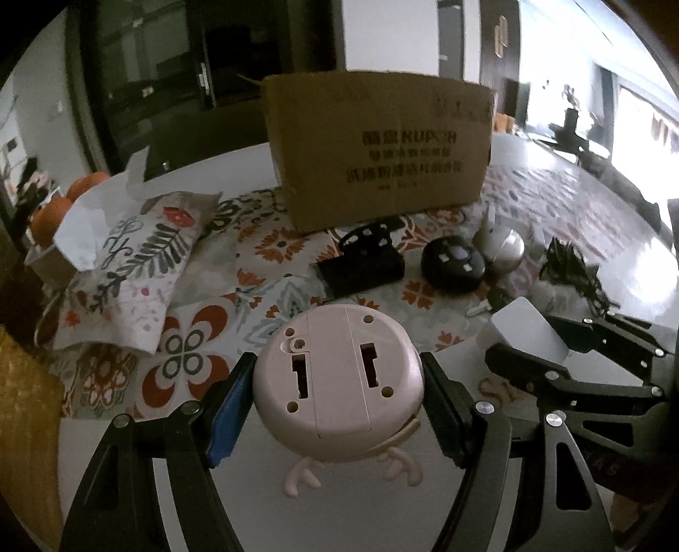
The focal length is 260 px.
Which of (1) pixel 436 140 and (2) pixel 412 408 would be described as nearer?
(2) pixel 412 408

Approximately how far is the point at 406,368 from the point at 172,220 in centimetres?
23.9

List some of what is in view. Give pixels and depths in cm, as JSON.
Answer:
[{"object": "round pink gadget", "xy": [338, 378], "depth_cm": 8.9}]

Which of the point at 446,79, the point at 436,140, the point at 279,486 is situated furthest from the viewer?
the point at 436,140

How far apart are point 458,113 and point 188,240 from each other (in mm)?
292

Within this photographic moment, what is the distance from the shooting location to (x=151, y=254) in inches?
6.90

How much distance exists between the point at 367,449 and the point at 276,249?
201mm

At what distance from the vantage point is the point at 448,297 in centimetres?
19.0

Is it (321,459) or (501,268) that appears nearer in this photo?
(321,459)

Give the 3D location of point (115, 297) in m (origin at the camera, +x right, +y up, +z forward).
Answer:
(-0.156, -0.006, 0.135)

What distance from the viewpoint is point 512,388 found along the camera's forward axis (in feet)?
0.438

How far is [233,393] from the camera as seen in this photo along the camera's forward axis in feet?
0.273

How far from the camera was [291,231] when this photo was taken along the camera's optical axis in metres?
0.260

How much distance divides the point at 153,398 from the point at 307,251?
18.0 centimetres

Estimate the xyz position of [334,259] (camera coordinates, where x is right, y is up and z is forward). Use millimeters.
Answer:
(-2, 21, 189)

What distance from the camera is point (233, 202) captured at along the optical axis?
31.9 cm

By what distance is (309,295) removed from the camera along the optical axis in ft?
0.651

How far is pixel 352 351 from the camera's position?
9.7cm
